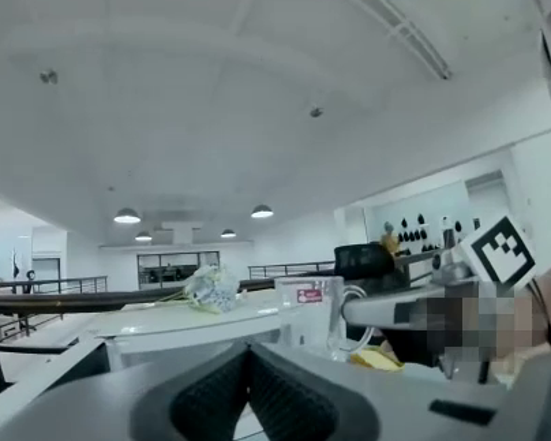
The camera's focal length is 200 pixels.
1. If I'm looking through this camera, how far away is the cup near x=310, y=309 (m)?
About 0.21 metres.
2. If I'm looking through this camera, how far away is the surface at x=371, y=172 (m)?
About 3.84 metres.
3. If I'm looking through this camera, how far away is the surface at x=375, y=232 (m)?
About 5.77 metres.
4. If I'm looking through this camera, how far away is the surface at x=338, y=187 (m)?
About 4.55 metres.
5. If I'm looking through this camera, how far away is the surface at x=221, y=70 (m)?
About 2.44 metres.
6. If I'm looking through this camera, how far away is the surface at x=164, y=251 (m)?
About 7.17 metres.
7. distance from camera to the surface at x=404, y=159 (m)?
About 3.28 metres.
